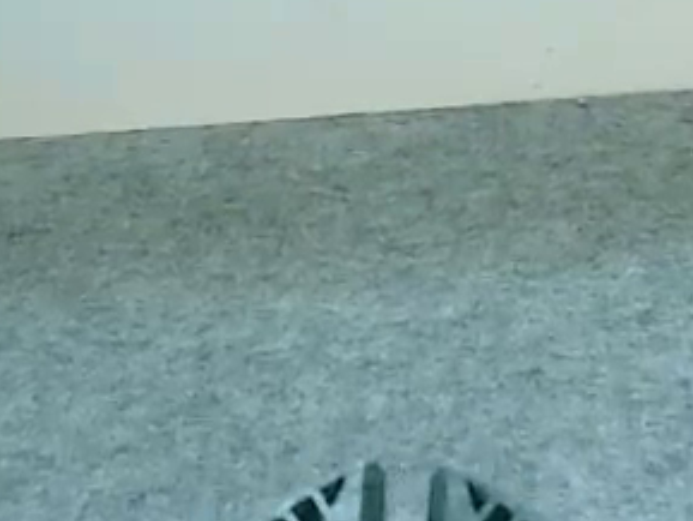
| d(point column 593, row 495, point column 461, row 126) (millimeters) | 195 |
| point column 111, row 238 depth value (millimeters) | 393 |
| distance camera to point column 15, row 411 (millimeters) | 327 |
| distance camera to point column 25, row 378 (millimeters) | 339 |
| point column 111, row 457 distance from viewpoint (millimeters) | 309 |
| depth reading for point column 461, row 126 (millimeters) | 434 |
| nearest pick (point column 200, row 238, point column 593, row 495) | point column 593, row 495 |
